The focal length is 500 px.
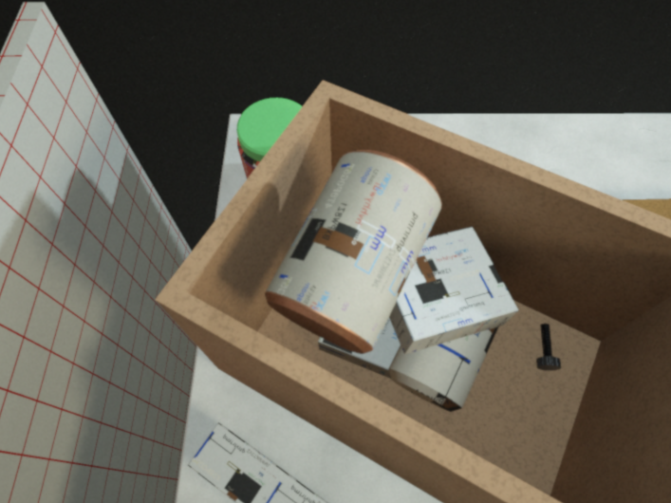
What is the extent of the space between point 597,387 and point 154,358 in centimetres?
59.1

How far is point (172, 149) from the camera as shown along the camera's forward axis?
1511 millimetres

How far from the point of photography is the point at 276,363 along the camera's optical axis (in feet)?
0.917

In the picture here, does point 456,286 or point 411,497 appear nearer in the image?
point 456,286

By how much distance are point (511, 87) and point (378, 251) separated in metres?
1.517

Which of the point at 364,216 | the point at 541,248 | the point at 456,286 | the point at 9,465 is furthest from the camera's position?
the point at 9,465

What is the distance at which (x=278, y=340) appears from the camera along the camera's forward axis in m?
0.457

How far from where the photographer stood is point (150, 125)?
1554 millimetres

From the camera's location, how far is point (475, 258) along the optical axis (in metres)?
0.364

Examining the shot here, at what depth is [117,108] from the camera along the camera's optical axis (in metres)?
1.587

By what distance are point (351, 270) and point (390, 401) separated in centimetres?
19.6

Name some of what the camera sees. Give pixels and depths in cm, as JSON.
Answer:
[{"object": "can", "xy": [356, 250], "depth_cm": 28.2}, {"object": "bolt", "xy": [547, 357], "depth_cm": 43.0}, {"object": "box", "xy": [450, 293], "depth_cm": 34.7}]

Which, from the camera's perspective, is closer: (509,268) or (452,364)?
(452,364)

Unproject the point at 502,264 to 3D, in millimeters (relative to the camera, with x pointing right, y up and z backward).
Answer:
(143, -11, -431)

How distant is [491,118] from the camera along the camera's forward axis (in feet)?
1.884

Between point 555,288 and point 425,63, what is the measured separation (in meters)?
1.404

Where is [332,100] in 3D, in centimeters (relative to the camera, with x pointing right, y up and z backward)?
(-0.2, 11.1, -36.7)

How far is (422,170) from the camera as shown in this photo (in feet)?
1.250
